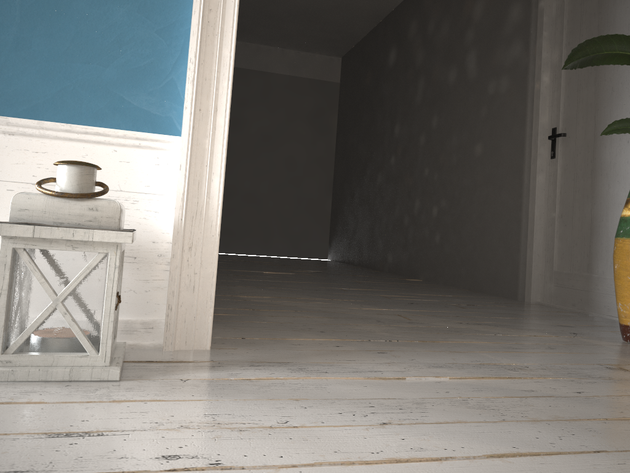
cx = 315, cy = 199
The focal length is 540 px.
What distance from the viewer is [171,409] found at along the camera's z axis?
1.02m

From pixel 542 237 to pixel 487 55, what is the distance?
1.54 m

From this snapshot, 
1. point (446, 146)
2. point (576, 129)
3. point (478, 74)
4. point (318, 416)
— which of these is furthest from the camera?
point (446, 146)

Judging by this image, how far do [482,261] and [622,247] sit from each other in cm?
194

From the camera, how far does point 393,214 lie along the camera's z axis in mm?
5790

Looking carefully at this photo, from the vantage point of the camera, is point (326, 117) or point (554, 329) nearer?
point (554, 329)

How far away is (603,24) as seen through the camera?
332 cm

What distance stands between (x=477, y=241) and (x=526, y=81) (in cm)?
124

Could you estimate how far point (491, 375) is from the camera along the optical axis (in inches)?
57.4

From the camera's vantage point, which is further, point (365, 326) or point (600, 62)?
point (365, 326)

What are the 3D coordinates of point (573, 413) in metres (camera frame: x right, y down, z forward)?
(0.56, 0.47, 1.18)

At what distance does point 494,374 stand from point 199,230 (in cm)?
91

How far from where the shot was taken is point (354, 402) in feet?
3.76

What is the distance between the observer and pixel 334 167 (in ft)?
26.2

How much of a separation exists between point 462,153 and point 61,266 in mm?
3824

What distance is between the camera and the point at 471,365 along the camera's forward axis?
1572mm

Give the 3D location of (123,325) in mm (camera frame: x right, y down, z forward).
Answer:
(-526, 346, 1493)

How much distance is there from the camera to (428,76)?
5270 mm

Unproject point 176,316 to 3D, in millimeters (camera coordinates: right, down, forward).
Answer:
(-380, 324, 1499)

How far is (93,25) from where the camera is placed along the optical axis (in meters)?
1.52

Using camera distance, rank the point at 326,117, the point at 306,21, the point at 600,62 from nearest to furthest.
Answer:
1. the point at 600,62
2. the point at 306,21
3. the point at 326,117

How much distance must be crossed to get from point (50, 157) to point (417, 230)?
13.5ft

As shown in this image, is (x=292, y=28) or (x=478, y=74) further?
(x=292, y=28)
